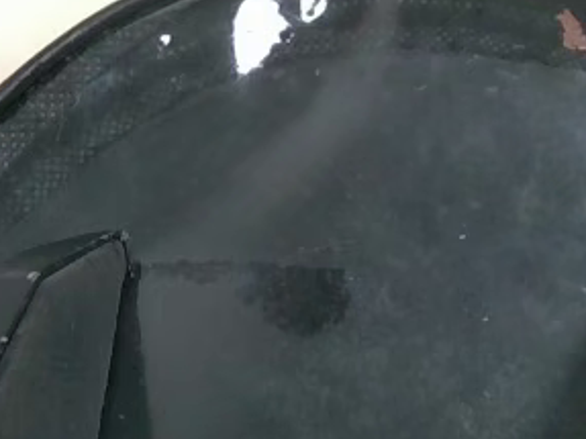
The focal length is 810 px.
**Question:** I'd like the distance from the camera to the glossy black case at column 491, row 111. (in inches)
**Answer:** About 4.6 in.

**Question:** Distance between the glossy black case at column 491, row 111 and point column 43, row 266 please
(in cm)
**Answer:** About 6.8 cm.

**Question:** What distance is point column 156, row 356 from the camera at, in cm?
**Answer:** About 9.9 cm.

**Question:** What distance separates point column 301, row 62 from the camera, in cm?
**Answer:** About 12.0 cm.

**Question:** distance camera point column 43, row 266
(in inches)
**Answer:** About 3.2 in.

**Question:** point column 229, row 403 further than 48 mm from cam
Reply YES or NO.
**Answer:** YES.

